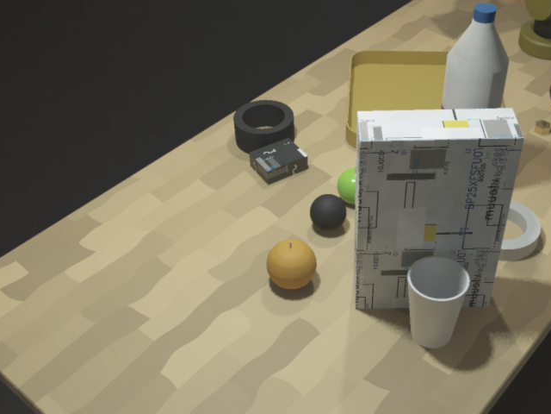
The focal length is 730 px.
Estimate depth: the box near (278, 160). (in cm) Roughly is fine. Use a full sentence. The box near (278, 160) sits 121 cm from the camera.
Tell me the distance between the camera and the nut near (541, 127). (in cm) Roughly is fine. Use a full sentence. The estimated depth of the nut near (541, 127) from the camera is 128 cm.
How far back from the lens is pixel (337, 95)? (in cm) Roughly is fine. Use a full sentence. The distance from the camera to pixel (337, 95) is 141 cm.
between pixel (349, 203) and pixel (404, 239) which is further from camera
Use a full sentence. Checking pixel (349, 203) against pixel (404, 239), the farther from the camera turns out to be pixel (349, 203).
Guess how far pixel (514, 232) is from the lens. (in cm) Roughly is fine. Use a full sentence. From the viewpoint of this photo, pixel (514, 232) is 110 cm away.
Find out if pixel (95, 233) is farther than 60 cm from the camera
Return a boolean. true
